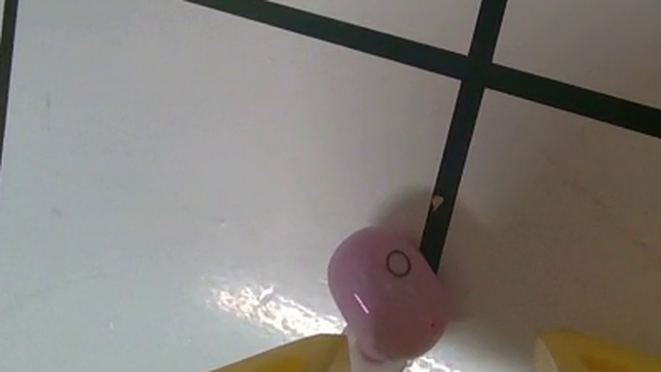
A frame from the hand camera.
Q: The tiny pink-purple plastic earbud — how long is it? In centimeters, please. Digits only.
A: 2.1
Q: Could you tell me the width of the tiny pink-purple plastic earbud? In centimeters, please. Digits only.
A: 1.5
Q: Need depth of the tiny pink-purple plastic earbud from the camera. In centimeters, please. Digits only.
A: 10.1
